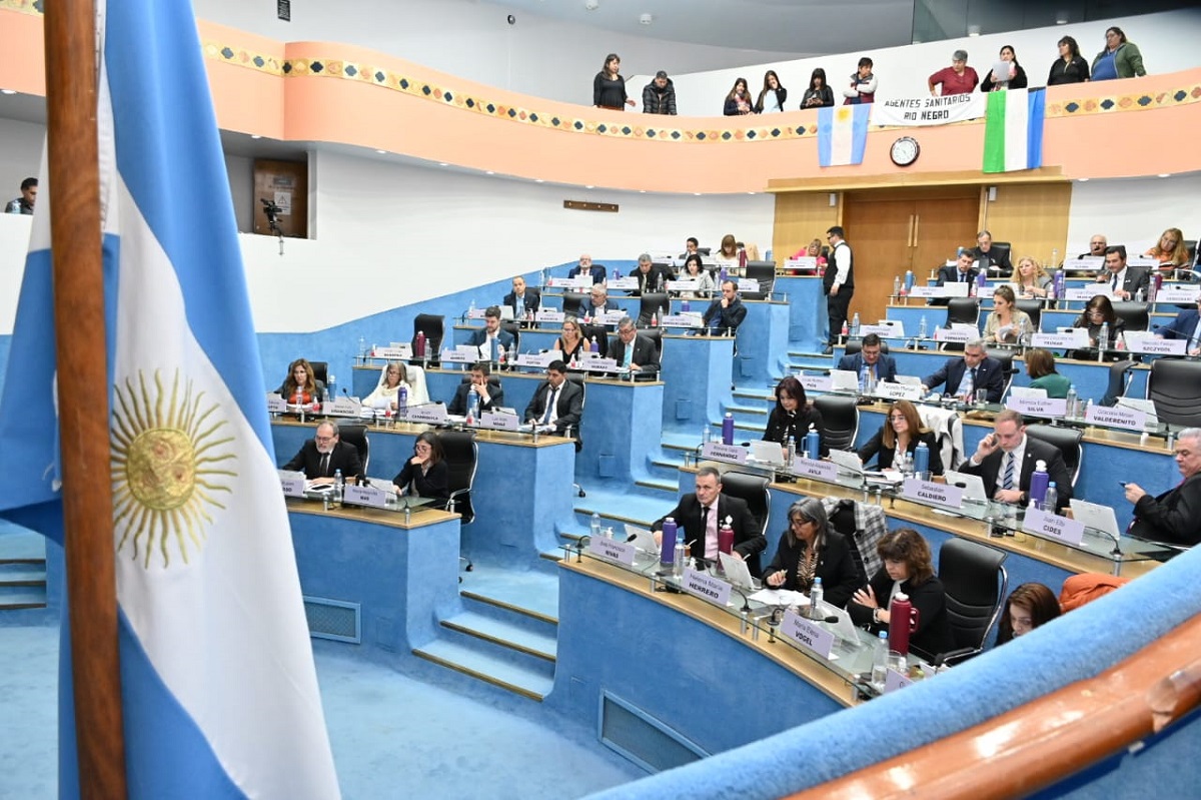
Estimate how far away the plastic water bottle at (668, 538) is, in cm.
452.3
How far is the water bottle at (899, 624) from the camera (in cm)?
312.7
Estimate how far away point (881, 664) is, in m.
3.180
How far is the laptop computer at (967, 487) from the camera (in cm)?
465.2
